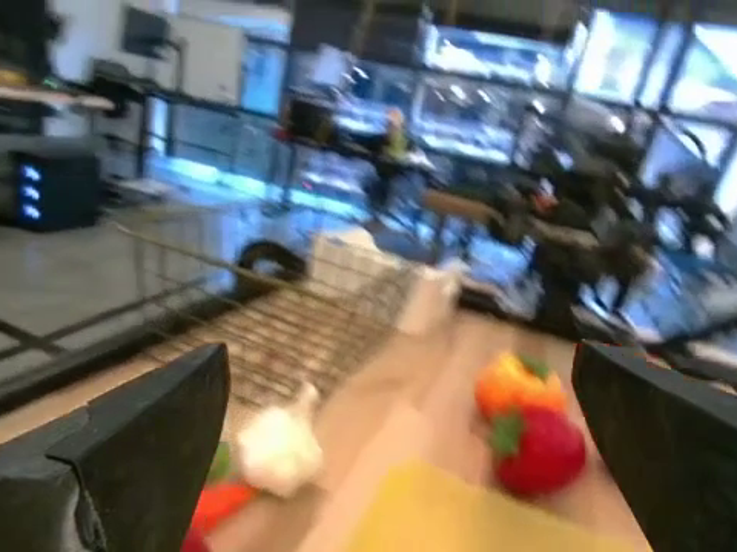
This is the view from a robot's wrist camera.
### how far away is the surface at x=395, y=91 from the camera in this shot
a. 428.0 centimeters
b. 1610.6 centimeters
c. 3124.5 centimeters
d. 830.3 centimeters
a.

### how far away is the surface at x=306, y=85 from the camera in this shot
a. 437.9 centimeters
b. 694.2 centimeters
a.

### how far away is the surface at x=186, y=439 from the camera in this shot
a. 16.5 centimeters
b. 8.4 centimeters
b.

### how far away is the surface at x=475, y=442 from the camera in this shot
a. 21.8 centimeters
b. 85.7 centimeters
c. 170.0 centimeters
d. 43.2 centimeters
d.

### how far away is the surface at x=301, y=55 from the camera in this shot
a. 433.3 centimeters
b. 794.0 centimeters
a.

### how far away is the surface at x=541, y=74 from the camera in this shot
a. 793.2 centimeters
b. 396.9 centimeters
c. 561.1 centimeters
b.

